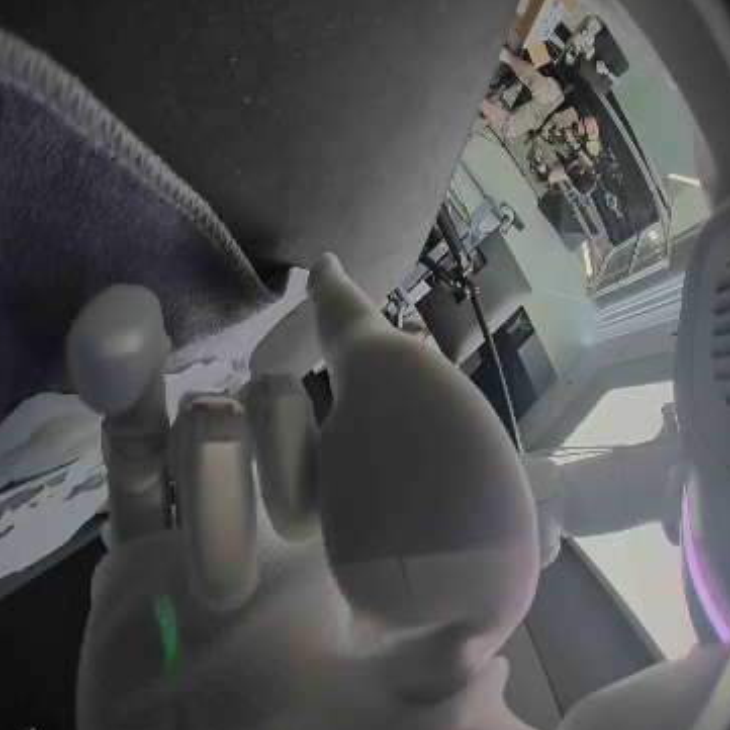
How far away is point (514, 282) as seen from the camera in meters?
1.215

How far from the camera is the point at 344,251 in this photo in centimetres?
18.1

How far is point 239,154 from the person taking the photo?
0.207ft

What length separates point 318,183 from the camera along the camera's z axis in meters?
0.100

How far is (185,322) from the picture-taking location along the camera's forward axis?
0.099 m

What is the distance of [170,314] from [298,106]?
3.03 inches

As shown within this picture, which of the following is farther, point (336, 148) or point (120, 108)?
point (336, 148)

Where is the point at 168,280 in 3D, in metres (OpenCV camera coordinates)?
(-0.066, -0.024, 0.075)

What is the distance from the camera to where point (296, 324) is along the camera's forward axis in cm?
23.7

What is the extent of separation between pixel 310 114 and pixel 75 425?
5.59 inches

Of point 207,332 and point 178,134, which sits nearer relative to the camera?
point 178,134

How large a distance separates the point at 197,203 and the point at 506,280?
140.5cm

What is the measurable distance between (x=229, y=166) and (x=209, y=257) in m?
0.029

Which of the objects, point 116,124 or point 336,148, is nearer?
point 116,124

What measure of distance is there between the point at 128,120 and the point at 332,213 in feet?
0.335

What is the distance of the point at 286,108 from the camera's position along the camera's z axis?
0.061 meters

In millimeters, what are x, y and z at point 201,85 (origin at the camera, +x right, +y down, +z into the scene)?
(-33, -49, 40)

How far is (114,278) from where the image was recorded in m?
0.056

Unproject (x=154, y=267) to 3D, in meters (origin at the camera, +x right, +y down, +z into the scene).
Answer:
(-0.065, -0.025, 0.067)

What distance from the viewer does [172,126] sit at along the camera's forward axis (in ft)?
0.136

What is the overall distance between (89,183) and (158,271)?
3.8 cm
